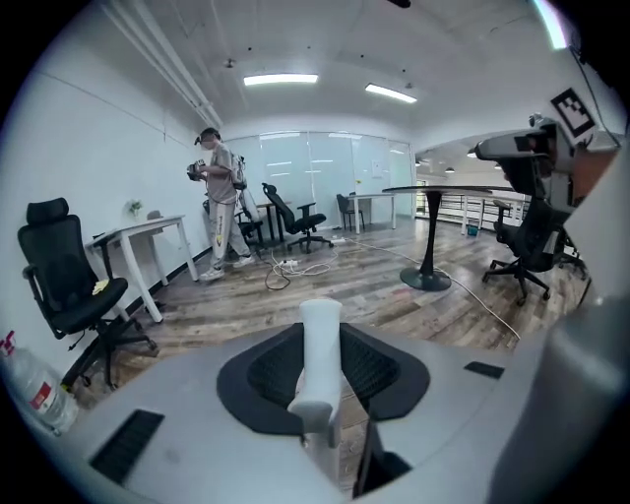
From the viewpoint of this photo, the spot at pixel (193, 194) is 83.3 in away.
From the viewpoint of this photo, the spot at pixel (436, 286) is 36.3 in away.
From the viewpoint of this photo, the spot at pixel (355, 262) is 60.9 in away.
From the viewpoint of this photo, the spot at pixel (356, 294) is 39.5 in away.
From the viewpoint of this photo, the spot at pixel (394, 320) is 28.7 in away.
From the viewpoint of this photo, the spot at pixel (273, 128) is 103.7 in away.
